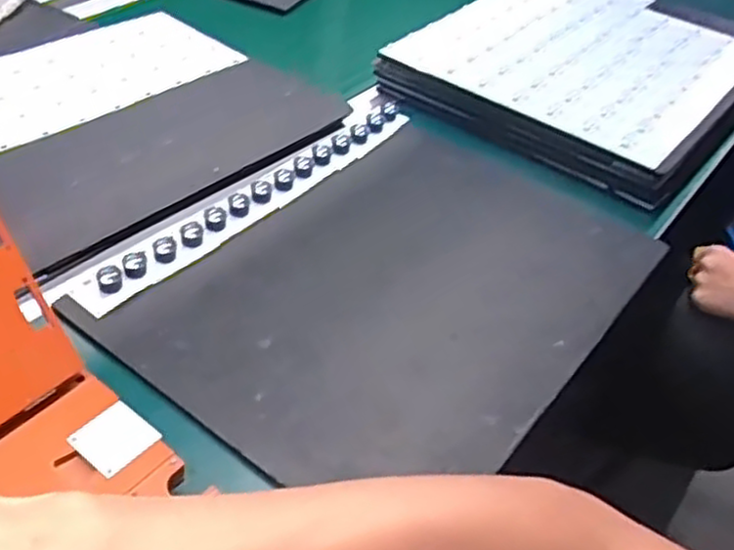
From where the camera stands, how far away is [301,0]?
1.133 meters

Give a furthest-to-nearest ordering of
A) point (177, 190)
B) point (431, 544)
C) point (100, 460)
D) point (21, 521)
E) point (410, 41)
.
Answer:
point (410, 41), point (177, 190), point (100, 460), point (431, 544), point (21, 521)

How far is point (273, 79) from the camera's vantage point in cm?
92.3

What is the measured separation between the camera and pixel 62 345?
0.492m

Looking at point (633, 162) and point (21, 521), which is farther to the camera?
point (633, 162)

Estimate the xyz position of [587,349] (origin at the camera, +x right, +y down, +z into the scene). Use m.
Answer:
(0.182, 0.063, 0.649)

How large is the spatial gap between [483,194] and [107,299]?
397 millimetres

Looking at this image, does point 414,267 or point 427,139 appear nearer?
point 414,267

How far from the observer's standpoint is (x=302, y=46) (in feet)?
4.008

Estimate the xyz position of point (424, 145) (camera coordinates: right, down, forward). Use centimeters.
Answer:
(6.1, -14.5, 85.7)

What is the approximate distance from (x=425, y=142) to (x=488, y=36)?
8.10 inches

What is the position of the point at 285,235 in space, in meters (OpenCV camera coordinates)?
(-0.081, -0.038, 0.725)

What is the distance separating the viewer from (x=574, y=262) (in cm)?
74.3

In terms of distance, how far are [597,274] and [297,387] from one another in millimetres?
328

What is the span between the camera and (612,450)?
1.647 metres

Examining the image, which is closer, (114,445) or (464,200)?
(114,445)

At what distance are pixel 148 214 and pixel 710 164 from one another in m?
0.620

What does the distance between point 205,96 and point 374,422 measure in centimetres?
47.8

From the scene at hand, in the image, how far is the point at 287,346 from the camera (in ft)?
1.954

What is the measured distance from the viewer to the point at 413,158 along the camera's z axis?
828mm

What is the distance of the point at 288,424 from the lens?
54.6 centimetres

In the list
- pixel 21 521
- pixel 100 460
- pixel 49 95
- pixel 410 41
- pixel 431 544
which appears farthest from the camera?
pixel 410 41

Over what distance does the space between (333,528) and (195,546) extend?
0.188 feet
